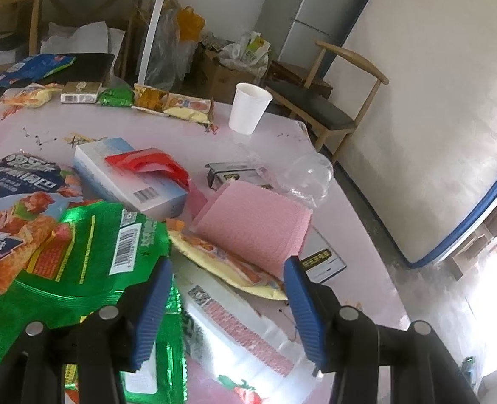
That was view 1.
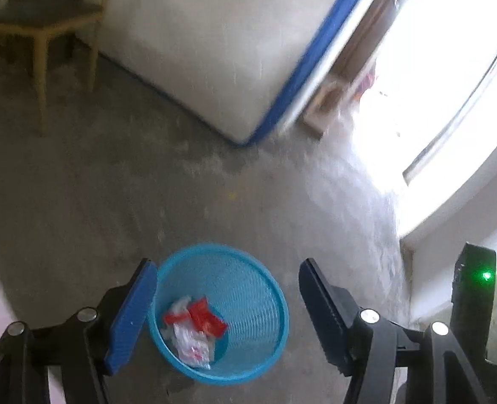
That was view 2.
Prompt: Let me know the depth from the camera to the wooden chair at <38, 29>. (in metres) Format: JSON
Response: {"value_m": 0.388}

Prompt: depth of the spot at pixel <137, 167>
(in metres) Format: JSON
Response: {"value_m": 0.742}

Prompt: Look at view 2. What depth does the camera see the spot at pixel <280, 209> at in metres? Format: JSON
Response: {"value_m": 0.911}

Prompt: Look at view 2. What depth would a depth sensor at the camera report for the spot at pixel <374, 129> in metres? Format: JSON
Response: {"value_m": 2.247}

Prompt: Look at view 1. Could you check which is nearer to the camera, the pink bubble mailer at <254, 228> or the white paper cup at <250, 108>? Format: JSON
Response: {"value": "pink bubble mailer"}

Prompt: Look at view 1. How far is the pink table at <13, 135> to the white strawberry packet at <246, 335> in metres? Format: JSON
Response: {"value_m": 0.408}

